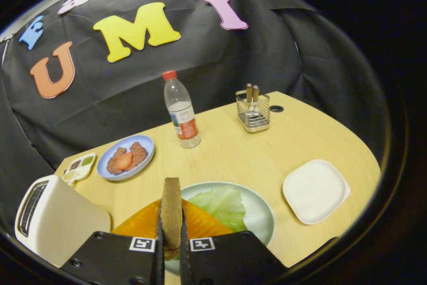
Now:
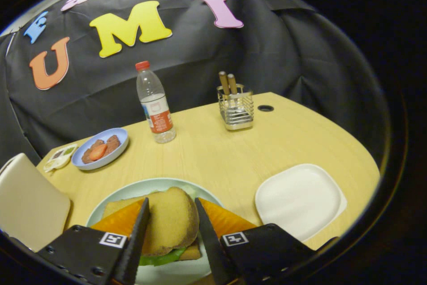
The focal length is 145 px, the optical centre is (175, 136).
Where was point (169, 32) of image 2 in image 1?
[177, 35]
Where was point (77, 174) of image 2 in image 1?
[106, 185]
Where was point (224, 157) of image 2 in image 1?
[250, 158]
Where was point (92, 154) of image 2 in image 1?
[119, 163]
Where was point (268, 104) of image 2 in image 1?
[277, 105]
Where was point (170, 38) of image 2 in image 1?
[179, 41]
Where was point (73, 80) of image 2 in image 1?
[81, 86]
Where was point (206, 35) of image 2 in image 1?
[214, 37]
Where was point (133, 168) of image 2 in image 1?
[168, 174]
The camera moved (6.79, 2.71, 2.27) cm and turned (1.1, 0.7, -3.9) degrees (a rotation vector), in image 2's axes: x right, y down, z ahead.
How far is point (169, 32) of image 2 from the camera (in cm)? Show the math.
Same point in image 1: (177, 35)
Lens distortion: too large to triangulate
Estimated depth ≈ 50.0 cm
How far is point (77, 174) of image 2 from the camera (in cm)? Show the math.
Same point in image 1: (106, 185)
Lens distortion: too large to triangulate
Estimated depth ≈ 33.3 cm
